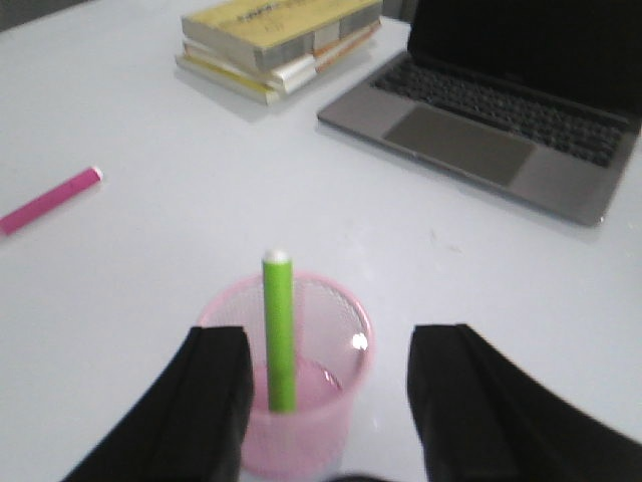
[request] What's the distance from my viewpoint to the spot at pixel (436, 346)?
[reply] Along the camera's viewing axis, the spot at pixel (436, 346) is 10.4cm out.
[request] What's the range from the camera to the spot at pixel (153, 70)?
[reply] The depth of the spot at pixel (153, 70) is 62.1cm.
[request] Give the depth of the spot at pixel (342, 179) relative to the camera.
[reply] The estimated depth of the spot at pixel (342, 179) from the camera is 48.2cm.
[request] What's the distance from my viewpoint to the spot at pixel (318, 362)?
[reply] Relative to the camera, the spot at pixel (318, 362) sits at a depth of 32.2cm.
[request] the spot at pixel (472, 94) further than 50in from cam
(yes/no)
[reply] no
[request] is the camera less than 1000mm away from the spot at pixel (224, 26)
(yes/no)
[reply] yes
